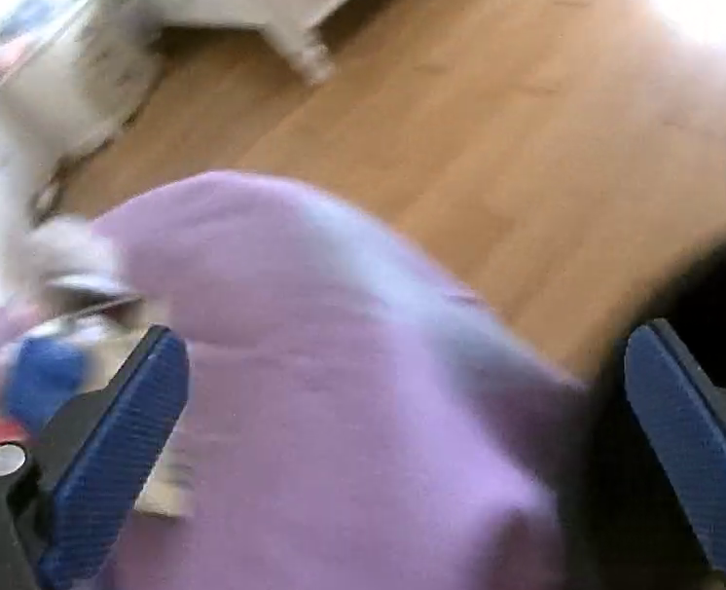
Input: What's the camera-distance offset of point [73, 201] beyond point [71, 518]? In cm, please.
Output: 231.9 centimetres
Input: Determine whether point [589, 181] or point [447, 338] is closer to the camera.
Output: Point [447, 338]
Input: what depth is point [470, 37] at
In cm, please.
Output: 141.0 centimetres
